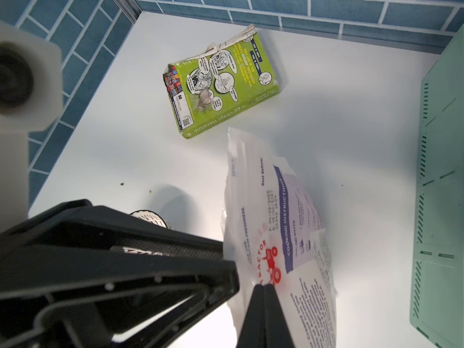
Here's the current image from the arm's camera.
Operator: how much further forward from the gripper tips to the green-covered book at (222, 87)
(in centimeters) Answer in JSON.
Robot: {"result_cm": 31.4}
Operator: How far is the green-covered book at (222, 87) laterally from where the fingertips are in centimeters? Answer in JSON. Use signs: + is right.
Robot: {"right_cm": -6.9}
Operator: Relative to the claw's center line in the wrist camera, how far up or down is the green-covered book at (222, 87) in centimeters? Answer in JSON. Count down as positive.
Robot: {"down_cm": -7.1}
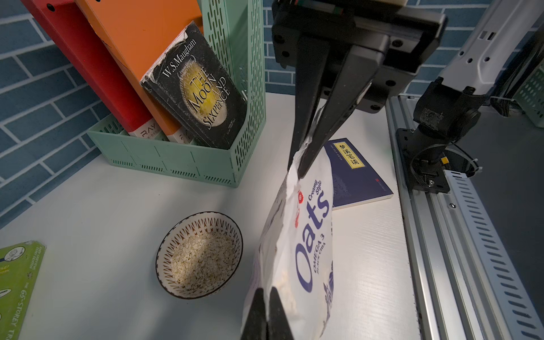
Operator: how much further forward from the gripper tips to the breakfast bowl at (205, 224)
(in centimeters) Answer in JSON.
Robot: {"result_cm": 17.0}
Operator: How far is the breakfast bowl at (205, 224) laterally from where the fingertips are in centimeters? Answer in JSON. Use signs: + is right.
Robot: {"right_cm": -9.2}
